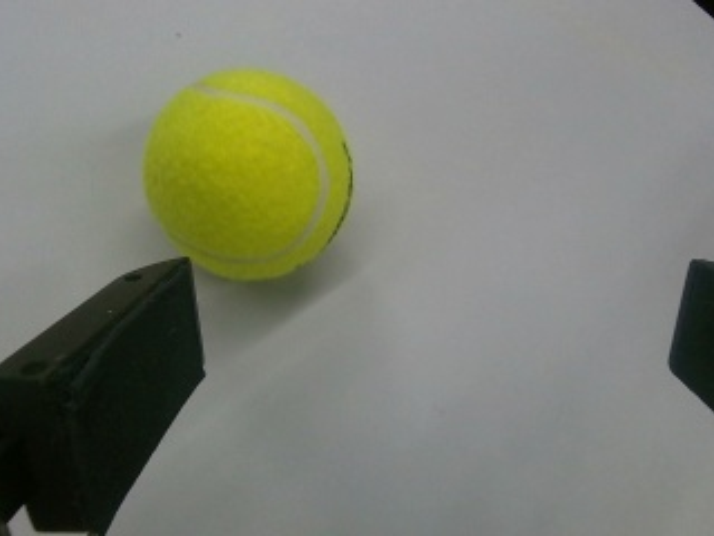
Input: Which one is more in the foreground, the surface at (460, 130) or the surface at (239, 226)?
Output: the surface at (239, 226)
Input: Which one is more in the foreground, the surface at (364, 389) or the ball at pixel (246, 173)?
Output: the ball at pixel (246, 173)
Input: How far does the surface at (480, 164) lie from the point of view of this shot? Round it.
Output: ~24 centimeters
Input: depth of the surface at (179, 27)
Round it.
Output: ~23 centimeters
Input: Quick one: depth of the surface at (516, 291)? Round it.
Output: ~21 centimeters
Input: How far from the camera would you say the surface at (438, 135) is? Round it.
Output: ~24 centimeters
